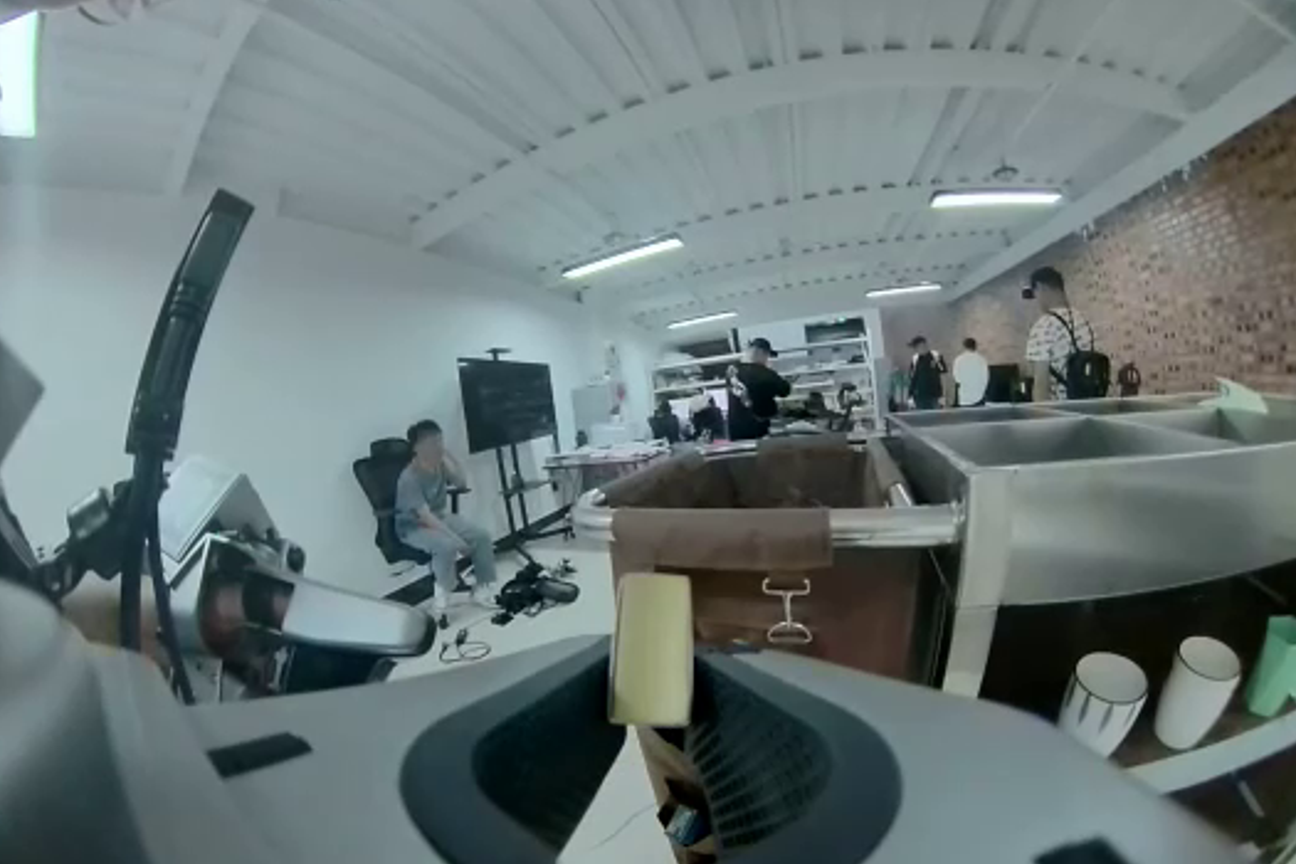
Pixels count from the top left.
Judging by the image, how wide do you think the brown cloth pocket is in cm?
~4.2 cm
What is the depth value of the brown cloth pocket in cm?
~22.8 cm
